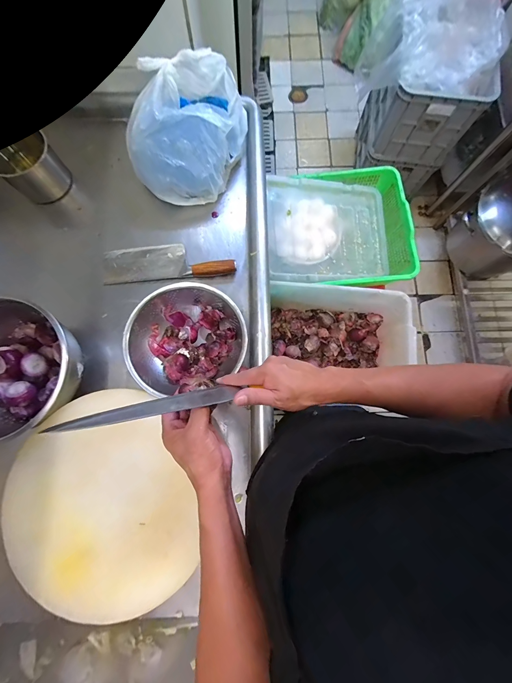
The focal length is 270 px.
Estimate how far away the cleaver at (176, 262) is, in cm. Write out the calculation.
Edge pixels: (103, 268), (232, 259)
Physical size ≈ 29.9 cm
Apparent size = √((232 - 103)² + (268 - 259)²) = 129 px
Depth = focal length × physical size / apparent size = 270 × 29.9 / 129 = 62.6 cm
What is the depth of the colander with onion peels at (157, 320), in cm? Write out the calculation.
Edge pixels: (122, 340), (248, 340)
Physical size ≈ 26.1 cm
Apparent size = 248 - 122 = 126 px
Depth = focal length × physical size / apparent size = 270 × 26.1 / 126 = 55.9 cm
